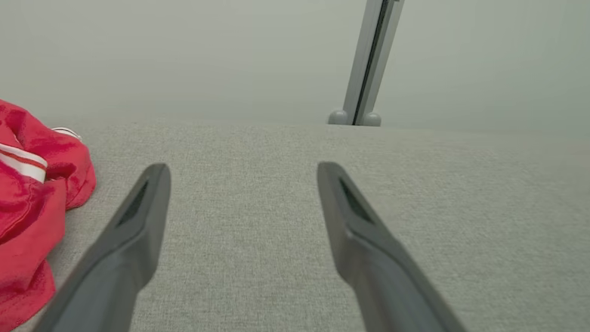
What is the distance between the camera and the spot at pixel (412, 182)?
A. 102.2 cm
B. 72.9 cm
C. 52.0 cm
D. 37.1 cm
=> D
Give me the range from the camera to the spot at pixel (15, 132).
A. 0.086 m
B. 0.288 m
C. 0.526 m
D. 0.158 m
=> B
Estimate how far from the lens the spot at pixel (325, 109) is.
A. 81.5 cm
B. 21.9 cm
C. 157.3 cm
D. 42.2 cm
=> A
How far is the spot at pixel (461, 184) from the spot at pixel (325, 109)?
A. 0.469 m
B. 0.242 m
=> A
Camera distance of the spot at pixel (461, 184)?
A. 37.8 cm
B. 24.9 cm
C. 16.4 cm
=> A
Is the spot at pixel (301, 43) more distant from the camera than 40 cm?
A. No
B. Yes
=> B
